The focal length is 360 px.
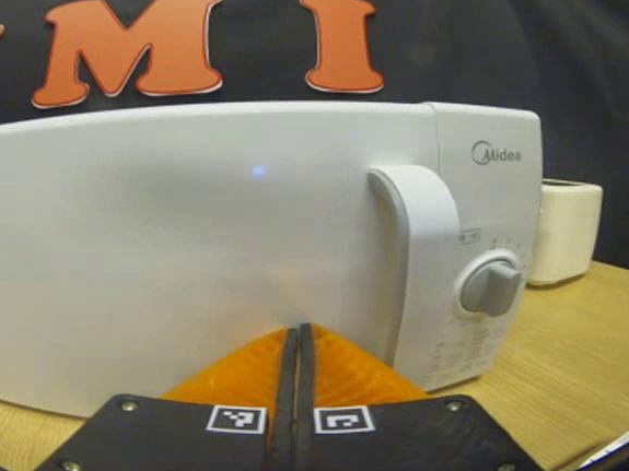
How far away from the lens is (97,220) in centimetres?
10.8

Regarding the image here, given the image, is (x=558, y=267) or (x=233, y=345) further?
(x=558, y=267)

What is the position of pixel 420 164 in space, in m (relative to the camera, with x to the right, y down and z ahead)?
(0.041, -0.030, 0.127)

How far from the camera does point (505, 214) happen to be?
140mm

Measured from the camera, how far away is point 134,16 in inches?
17.33

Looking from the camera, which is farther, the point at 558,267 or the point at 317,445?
the point at 558,267

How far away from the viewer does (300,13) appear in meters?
0.509

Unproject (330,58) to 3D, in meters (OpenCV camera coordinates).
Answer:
(0.037, -0.359, 0.553)

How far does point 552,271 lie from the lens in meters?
0.292

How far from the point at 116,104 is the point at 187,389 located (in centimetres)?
58.3

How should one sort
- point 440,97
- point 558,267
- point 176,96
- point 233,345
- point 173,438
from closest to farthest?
point 173,438 < point 233,345 < point 558,267 < point 176,96 < point 440,97

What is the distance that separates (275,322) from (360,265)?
43 mm

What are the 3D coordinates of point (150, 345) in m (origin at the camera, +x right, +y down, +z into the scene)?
(-0.066, 0.054, 0.128)

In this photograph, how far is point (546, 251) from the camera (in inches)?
11.88

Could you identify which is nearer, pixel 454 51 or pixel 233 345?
pixel 233 345

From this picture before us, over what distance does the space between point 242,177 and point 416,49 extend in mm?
664

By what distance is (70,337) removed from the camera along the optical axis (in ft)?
0.389

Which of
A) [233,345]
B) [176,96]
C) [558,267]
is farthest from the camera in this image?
[176,96]

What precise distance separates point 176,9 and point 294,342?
0.628 metres

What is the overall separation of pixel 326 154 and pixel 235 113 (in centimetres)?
3.6

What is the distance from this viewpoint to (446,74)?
2.042ft

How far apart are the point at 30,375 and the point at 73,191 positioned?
11.8 centimetres

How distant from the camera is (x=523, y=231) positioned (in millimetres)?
146
